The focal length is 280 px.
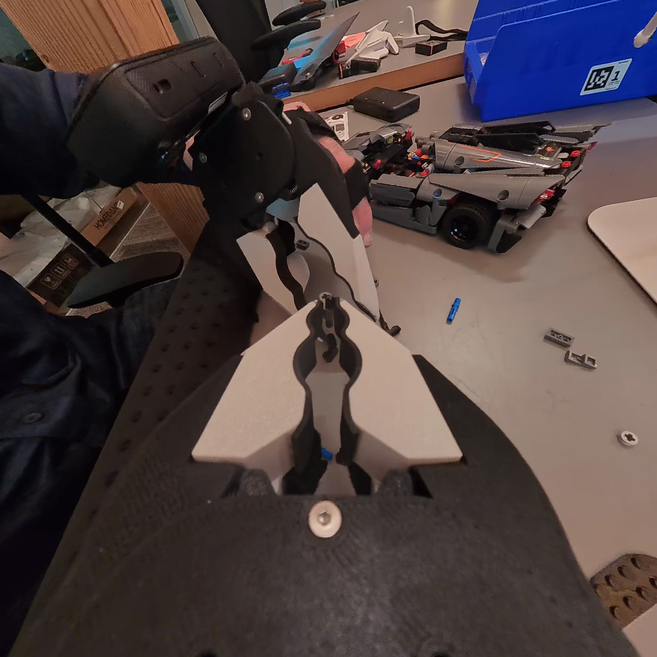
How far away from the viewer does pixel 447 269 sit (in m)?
0.267

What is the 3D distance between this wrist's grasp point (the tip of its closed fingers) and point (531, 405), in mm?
153

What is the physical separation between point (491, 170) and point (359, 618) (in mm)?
304

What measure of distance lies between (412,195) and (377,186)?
43mm

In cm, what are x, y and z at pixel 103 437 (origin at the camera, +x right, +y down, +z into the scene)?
(-22.7, 11.0, 27.8)

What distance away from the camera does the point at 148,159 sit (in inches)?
4.13

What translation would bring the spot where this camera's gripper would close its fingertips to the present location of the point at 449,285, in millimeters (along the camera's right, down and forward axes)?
(111, -25, 103)

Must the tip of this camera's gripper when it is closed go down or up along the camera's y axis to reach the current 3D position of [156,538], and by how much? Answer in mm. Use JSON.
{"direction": "down", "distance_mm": 50}

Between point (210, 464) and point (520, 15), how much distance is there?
73.3 cm

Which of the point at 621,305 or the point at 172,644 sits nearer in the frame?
the point at 172,644

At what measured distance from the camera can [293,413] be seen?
7.4 cm

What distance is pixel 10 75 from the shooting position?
264 millimetres

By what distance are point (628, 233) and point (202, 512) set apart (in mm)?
364

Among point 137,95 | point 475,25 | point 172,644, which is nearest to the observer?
point 172,644

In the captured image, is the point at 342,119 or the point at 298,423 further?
the point at 342,119

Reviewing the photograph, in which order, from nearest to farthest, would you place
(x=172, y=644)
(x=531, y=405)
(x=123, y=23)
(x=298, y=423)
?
(x=172, y=644)
(x=298, y=423)
(x=531, y=405)
(x=123, y=23)

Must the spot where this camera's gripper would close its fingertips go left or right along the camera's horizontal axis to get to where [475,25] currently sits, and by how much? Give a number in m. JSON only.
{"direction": "right", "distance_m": 0.246}

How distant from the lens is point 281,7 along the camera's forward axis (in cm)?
380.2

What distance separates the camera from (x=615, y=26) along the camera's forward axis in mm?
310

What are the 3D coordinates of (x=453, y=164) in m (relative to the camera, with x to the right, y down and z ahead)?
(0.115, -0.152, 0.255)

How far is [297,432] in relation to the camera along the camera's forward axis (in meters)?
0.069

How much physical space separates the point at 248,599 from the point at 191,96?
16.2 centimetres

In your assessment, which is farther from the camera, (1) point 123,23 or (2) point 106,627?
(1) point 123,23

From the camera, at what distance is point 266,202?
0.179m

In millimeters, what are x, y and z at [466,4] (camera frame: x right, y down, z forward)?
(367, -858, 731)

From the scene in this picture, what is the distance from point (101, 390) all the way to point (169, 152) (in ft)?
0.993

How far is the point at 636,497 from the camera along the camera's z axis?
0.485 ft
